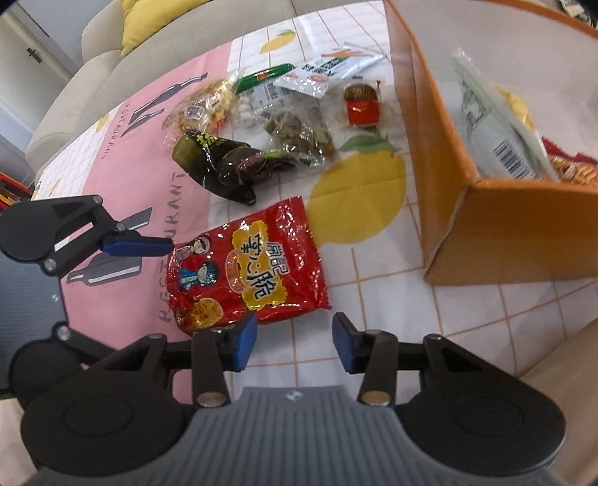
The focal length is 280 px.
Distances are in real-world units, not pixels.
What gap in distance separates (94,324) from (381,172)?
33.6 cm

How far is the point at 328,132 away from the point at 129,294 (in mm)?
250

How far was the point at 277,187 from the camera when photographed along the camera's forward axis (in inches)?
9.26

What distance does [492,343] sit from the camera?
141 millimetres

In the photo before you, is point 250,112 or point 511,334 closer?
point 511,334

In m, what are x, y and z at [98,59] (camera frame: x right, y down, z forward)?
(-0.851, -0.838, 0.767)

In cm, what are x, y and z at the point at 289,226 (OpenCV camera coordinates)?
(-0.3, -1.7, 19.3)

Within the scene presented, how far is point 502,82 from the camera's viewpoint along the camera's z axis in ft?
0.62

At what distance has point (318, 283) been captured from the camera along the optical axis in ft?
0.58

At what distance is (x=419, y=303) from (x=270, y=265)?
0.333ft

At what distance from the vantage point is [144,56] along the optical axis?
0.57m

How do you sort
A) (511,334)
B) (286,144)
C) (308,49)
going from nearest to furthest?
(511,334)
(286,144)
(308,49)

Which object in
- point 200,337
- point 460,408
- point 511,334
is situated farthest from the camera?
point 511,334

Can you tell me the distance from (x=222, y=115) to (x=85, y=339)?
261 millimetres

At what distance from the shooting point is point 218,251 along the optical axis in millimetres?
198

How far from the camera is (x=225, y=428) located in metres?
0.04

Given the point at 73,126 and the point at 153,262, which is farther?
the point at 73,126

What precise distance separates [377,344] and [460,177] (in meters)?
0.06

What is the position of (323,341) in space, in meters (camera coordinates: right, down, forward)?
(0.019, 0.059, 0.179)

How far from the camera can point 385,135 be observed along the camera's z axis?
22.1 cm

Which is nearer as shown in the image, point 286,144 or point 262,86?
point 286,144

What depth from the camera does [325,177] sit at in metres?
0.22

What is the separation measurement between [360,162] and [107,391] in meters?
0.22
